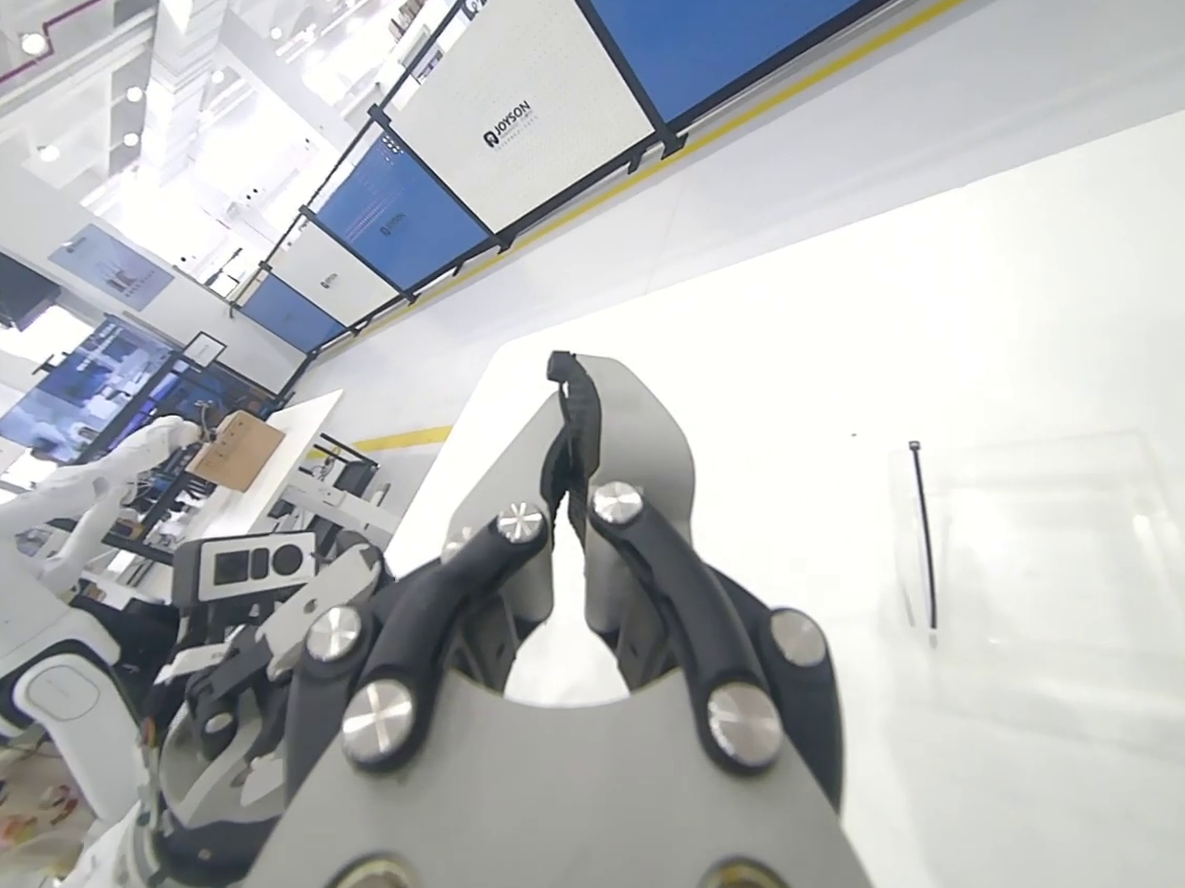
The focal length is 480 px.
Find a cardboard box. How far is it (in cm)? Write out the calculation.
Location: (242, 447)
Endpoints: (214, 482), (258, 420)
Size in the image = sqrt((258 - 214)^2 + (482 - 420)^2) = 76 px
True size ≈ 23.6 cm
Depth = focal length * true size / size in the image = 480 * 23.6 / 76 = 149.1 cm
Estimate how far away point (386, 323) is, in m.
4.087
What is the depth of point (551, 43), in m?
2.179
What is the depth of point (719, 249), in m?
1.669
